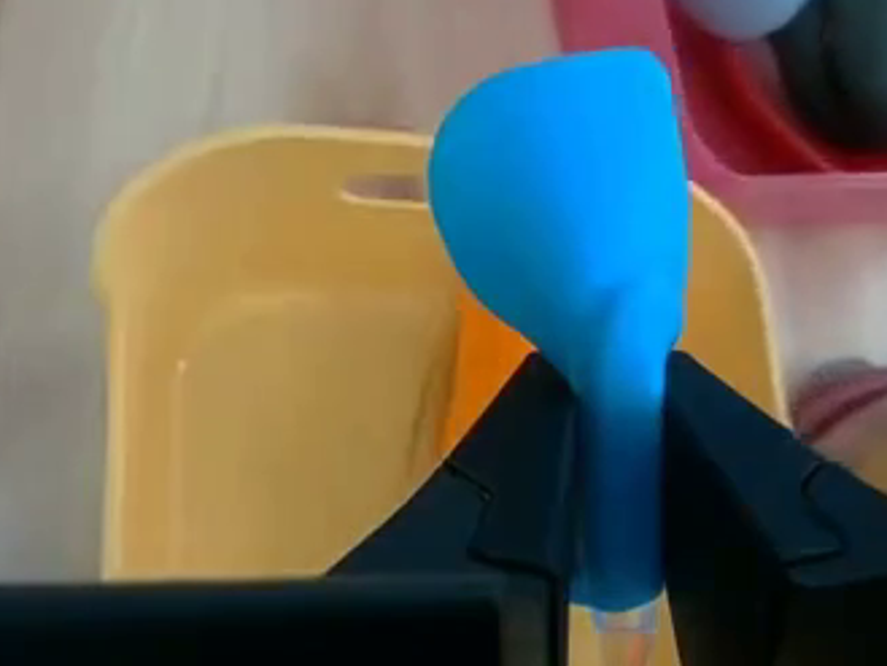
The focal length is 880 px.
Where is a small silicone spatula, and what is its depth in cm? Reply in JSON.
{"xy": [556, 163], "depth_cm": 9.3}
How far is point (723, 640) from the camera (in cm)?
7.2
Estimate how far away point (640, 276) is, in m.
0.09
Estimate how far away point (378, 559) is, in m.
0.06
